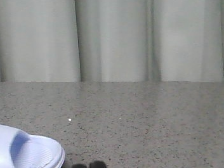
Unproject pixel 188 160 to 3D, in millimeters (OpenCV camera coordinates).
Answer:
(83, 83, 340)

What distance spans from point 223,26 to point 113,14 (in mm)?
221

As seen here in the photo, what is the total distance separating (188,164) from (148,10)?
381 mm

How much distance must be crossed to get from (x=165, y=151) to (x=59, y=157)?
133 millimetres

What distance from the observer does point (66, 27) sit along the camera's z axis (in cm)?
61.1

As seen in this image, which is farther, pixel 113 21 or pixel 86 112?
pixel 113 21

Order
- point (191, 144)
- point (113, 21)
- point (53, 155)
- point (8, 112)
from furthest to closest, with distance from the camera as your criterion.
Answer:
point (113, 21) → point (8, 112) → point (191, 144) → point (53, 155)

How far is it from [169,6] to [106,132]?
0.325 m

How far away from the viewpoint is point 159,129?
1.365 ft

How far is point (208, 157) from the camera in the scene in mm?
347

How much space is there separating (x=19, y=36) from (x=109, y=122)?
0.318 meters

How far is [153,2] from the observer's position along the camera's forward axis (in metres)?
0.635

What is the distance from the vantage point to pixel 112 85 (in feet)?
2.033

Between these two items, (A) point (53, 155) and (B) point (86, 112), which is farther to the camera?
(B) point (86, 112)

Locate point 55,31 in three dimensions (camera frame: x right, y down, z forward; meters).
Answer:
(-0.111, -0.103, 0.610)

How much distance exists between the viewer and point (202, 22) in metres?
0.625

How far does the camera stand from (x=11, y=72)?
2.151 ft

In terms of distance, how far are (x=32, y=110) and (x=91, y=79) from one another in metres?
0.207

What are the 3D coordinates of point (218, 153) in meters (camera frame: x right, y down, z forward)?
(0.120, 0.078, 0.358)

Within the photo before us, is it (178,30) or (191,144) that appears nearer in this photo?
(191,144)

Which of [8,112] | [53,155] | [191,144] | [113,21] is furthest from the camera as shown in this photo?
[113,21]

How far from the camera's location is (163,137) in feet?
1.296

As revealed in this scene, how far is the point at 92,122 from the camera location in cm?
43.5
